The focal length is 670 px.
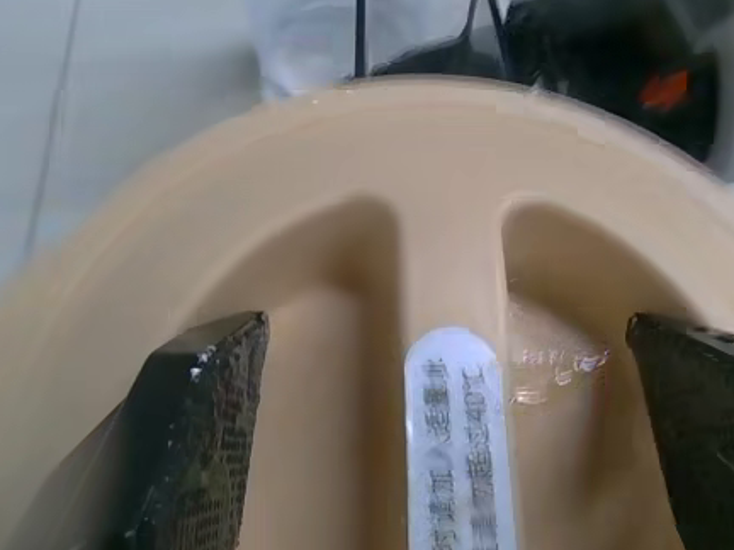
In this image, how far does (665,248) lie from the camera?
4.26 inches

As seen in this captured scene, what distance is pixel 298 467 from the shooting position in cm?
10.7

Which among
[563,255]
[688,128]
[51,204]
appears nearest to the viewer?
[563,255]

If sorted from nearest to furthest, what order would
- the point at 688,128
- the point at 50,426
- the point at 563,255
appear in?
1. the point at 50,426
2. the point at 563,255
3. the point at 688,128

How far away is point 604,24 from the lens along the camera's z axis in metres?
0.171

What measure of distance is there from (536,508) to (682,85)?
109mm

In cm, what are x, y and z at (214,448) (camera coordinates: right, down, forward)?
(-1.7, 2.0, 7.6)

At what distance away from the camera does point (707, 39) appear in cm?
13.6

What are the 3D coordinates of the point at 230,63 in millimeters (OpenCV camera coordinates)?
(-73, -113, 361)

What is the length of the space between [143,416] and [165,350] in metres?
0.018

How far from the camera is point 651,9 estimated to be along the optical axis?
15.7 cm

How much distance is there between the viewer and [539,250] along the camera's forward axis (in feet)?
0.368

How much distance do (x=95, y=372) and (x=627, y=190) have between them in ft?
0.293

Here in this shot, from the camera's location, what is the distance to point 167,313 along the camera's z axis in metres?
0.099

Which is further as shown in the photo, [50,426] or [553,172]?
[553,172]

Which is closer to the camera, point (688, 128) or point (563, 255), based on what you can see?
point (563, 255)

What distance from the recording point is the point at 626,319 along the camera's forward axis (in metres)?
0.112

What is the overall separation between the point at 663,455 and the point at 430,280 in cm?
4.1

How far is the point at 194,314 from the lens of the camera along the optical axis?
0.100m

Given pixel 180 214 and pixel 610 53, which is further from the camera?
pixel 610 53

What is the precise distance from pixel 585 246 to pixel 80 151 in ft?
0.981

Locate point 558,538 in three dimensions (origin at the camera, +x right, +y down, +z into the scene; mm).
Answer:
(29, 40, 100)

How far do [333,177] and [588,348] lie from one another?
0.052m
